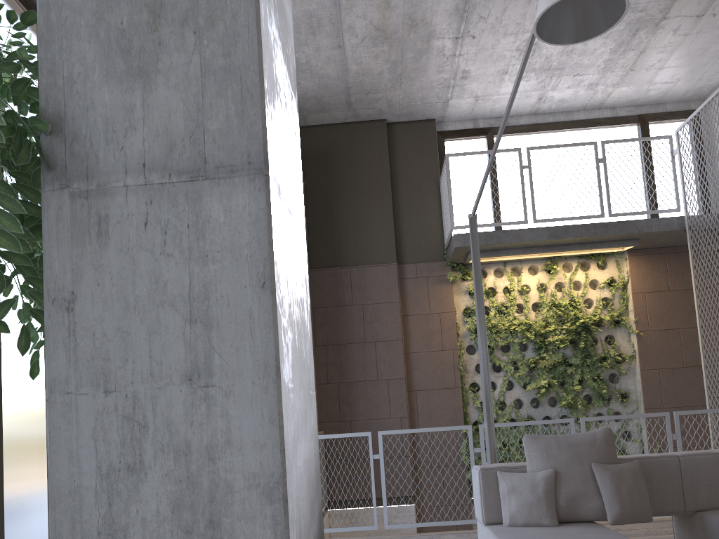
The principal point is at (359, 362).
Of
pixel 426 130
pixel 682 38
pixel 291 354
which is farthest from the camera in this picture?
pixel 426 130

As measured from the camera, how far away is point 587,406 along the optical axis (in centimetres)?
809

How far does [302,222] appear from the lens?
1.52 m

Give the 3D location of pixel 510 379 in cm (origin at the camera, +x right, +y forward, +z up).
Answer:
(201, 817, -23)

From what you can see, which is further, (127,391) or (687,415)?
(687,415)

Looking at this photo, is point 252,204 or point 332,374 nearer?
point 252,204

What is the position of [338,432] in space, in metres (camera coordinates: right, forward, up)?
(-0.28, 7.96, -0.91)

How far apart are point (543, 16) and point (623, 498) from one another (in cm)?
259

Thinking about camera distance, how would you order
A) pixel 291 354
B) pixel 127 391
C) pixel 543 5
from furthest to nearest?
pixel 543 5 → pixel 291 354 → pixel 127 391

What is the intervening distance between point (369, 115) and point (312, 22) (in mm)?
2093

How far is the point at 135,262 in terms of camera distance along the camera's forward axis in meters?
1.06

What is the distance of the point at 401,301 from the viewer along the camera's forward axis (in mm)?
8183

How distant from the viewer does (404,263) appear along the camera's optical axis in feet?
27.0

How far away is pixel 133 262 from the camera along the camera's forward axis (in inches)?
41.9

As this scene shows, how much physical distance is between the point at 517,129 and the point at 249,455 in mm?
8498

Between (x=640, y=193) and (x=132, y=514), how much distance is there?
8781 millimetres

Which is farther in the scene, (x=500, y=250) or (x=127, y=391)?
(x=500, y=250)

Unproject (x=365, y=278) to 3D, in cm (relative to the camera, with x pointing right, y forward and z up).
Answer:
(8, 811, 111)

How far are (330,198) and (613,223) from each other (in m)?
3.57

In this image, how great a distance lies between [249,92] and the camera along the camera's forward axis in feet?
3.54

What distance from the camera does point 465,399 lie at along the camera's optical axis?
8.10 meters

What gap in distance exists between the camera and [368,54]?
6.79 metres

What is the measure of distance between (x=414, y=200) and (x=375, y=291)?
1.39m
